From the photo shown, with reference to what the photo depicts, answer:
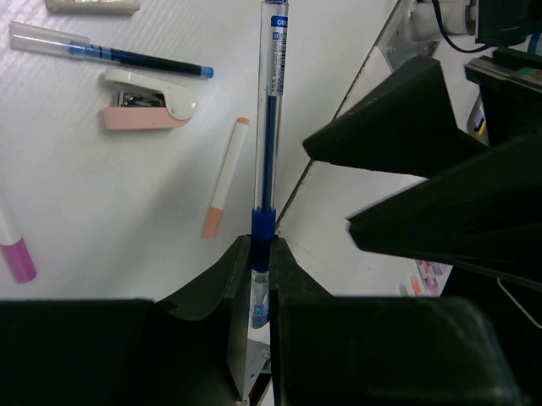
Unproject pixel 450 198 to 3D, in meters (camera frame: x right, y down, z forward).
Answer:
(0.057, -0.002, 0.107)

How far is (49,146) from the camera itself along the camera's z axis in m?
0.229

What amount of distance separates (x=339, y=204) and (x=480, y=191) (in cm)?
35.4

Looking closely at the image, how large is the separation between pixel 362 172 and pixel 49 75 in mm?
380

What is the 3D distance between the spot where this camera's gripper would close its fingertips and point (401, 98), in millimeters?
103

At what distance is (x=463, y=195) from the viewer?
0.347ft

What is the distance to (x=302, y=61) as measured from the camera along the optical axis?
36.6cm

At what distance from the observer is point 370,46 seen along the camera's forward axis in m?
0.441

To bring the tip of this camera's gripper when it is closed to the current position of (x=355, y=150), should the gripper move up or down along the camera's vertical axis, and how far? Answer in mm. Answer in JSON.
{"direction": "up", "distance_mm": 47}

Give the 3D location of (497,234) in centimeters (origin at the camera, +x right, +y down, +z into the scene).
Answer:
(7.9, 1.1, 11.6)

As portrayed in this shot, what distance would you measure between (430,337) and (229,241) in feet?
1.074

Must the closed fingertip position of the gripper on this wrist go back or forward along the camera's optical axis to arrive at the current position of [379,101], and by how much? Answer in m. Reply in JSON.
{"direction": "forward", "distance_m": 0.019}

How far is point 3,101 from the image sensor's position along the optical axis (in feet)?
0.683

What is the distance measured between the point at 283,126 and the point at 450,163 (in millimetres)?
208

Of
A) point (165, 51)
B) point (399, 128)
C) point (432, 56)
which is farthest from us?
point (432, 56)

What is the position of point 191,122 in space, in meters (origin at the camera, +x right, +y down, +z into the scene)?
(-0.073, -0.072, 0.295)

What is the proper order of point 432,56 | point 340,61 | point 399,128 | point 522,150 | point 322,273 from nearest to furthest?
point 522,150 < point 399,128 < point 340,61 < point 322,273 < point 432,56

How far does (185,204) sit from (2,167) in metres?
0.135

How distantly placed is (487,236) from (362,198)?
381 mm

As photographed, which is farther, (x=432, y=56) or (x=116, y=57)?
(x=432, y=56)

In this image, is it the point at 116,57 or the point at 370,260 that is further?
the point at 370,260

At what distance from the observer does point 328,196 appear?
439 millimetres

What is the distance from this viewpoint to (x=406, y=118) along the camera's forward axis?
0.570ft

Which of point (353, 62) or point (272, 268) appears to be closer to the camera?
point (272, 268)

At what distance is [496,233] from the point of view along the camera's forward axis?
0.380 ft

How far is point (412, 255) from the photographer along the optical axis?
12.2 centimetres

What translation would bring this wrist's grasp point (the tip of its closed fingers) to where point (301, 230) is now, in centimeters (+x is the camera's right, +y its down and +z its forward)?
(4.1, 1.6, 26.8)
